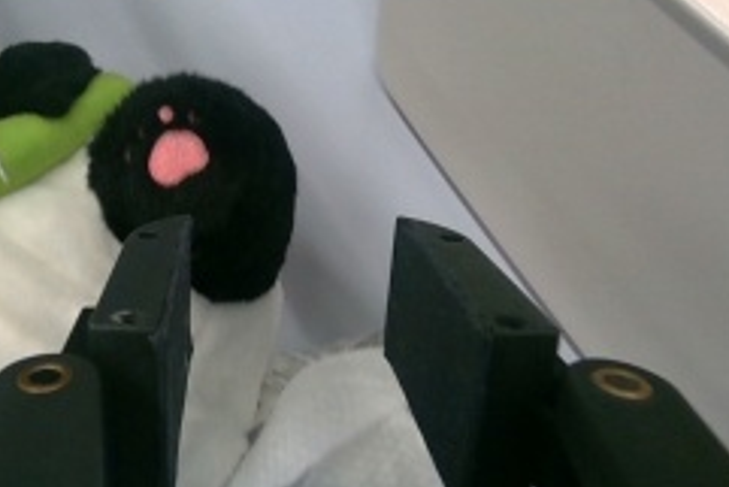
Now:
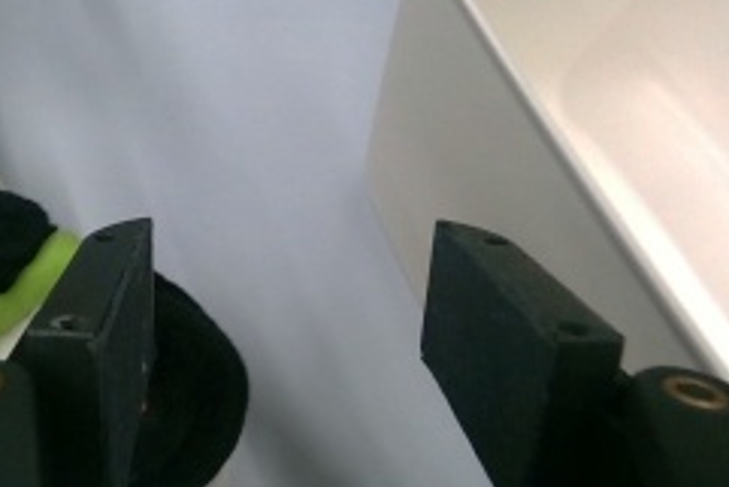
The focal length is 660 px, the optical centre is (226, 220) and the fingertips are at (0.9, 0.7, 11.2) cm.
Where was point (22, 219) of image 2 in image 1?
[71, 56]
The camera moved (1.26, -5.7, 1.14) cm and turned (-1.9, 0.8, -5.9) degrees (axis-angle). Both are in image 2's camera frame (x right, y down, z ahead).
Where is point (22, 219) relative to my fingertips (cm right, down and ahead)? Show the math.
Same point in image 1: (71, 56)
Lens distortion: small
Without the rotation = (71, 56) rotated by (1.9, -0.8, 5.9) degrees = (79, 16)
Disparity in y = 16 − 219 = -203 px
Pixels from centre = 16 − 220 = -204 px
Depth = (focal length × move down − pixels from centre × move ahead) / disparity = (660 × (-5.7) − (-204) × 1.14) / (-203) = (-3762 − (-232.56)) / (-203) = -3529.44 / (-203) = 17.4 cm
Right of the camera = (x − centre x) × depth / focal length = (22 − 226) × 17.4 / 660 = -5.4 cm
Down from the camera = (y − centre y) × depth / focal length = (219 − 220) × 17.4 / 660 = 0.0 cm
From the fingertips = (right, down, depth) − fingertips = (-5.4, 0.0, 17.4) − (0.9, 0.7, 11.2) = (-6.3, -0.7, 6.2) cm
Is that point where the fingertips would close? no
